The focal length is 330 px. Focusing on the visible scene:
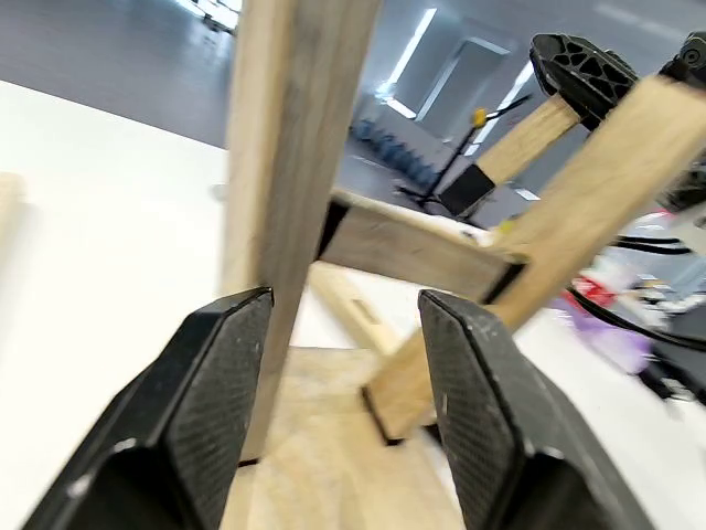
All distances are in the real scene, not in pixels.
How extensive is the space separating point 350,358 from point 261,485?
0.11 metres

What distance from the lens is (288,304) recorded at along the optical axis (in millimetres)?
114

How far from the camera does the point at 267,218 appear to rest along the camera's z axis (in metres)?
0.10

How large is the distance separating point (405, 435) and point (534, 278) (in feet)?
0.39

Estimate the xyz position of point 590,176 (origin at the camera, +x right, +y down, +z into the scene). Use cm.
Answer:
(10.2, -4.6, 14.5)

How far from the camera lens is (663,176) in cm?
12.9

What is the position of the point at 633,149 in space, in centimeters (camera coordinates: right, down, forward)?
(11.3, -5.4, 13.5)

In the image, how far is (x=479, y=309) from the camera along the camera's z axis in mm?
77

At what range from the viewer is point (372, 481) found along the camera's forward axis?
17.3 cm

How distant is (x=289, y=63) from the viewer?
3.12 inches

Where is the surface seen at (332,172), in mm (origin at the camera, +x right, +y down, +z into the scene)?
(-6, -31, 95)

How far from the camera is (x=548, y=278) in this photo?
151 mm

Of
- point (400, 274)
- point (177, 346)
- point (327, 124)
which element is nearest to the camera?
point (177, 346)

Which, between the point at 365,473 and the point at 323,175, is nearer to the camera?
the point at 323,175

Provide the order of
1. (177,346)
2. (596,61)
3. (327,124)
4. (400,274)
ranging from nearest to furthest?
(177,346) → (327,124) → (400,274) → (596,61)

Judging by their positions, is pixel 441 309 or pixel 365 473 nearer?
pixel 441 309

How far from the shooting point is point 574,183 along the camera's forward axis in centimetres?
14.9

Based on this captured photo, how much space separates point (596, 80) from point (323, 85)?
18.5 cm

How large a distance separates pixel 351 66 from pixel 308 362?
0.17 metres

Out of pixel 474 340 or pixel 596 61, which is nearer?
pixel 474 340

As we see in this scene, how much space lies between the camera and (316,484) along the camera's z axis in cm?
15.6

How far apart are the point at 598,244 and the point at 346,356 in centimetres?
16.2

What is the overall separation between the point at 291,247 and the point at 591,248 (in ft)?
0.41
